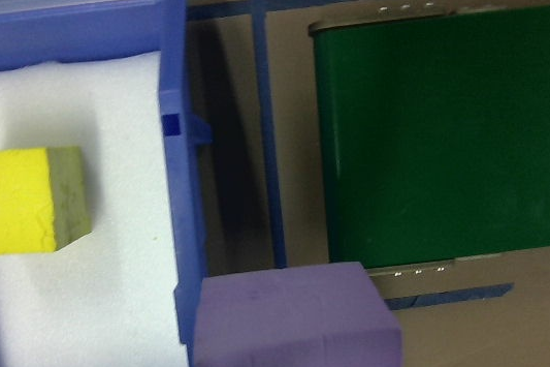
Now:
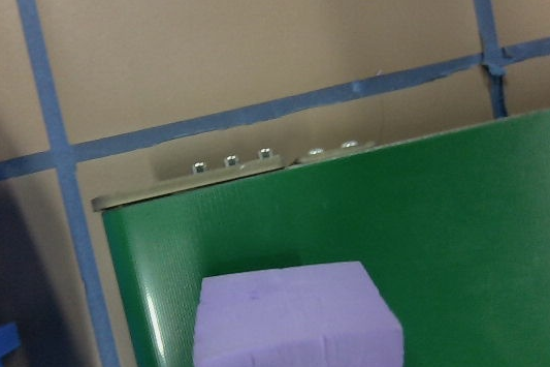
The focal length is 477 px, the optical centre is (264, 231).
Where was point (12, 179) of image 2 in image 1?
[219, 18]
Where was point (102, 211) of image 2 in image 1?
[316, 34]
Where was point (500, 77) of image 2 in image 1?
out of view
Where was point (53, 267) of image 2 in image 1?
[240, 89]
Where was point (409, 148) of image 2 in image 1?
[531, 12]
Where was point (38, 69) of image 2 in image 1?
out of view
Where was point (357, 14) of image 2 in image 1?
out of view
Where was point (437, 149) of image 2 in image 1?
[549, 15]
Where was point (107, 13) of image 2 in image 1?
out of view
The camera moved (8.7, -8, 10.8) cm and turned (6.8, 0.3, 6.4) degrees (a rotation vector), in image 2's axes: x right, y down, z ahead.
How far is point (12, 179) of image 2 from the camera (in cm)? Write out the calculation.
Match in image 1: (219, 18)
Lens distortion: small
With the camera's turn undone = (219, 18) rotated by (-6.8, -0.3, -6.4) degrees = (199, 89)
Parallax in x = 199 − 12 = 187 px
Pixels from centre = 199 − 264 = -65 px
Depth = (focal length × move right − pixels from centre × move ahead) / parallax = (477 × 8.7 − (-65) × 10.8) / 187 = (4149.9 − (-702)) / 187 = 4851.9 / 187 = 25.9 cm
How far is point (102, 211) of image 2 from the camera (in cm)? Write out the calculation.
Match in image 1: (316, 34)
Lens distortion: small
With the camera's turn undone = (316, 34) rotated by (-6.8, -0.3, -6.4) degrees = (293, 93)
Parallax in x = 293 − 102 = 191 px
Pixels from centre = 293 − 264 = 29 px
Depth = (focal length × move right − pixels from centre × move ahead) / parallax = (477 × 8.7 − 29 × 10.8) / 191 = (4149.9 − 313.2) / 191 = 3836.7 / 191 = 20.1 cm
